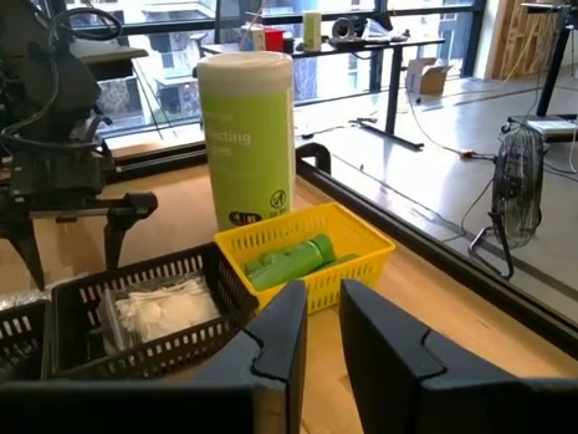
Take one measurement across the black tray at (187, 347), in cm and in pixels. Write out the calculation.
True span ≈ 15.5 cm
Edge pixels: (51, 346), (249, 292)
Span in the image = √((249 − 51)² + (346 − 292)²) = 205 px
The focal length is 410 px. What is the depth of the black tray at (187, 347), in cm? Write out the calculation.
Distance from the camera = focal length × true span ÷ span in the image = 410 × 15.5 ÷ 205 = 31.0 cm
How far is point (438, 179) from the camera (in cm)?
277.2
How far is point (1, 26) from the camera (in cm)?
37.3
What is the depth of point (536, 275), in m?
1.87
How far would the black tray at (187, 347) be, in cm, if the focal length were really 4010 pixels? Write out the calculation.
Distance from the camera = focal length × true span ÷ span in the image = 4010 × 15.5 ÷ 205 = 303.2 cm
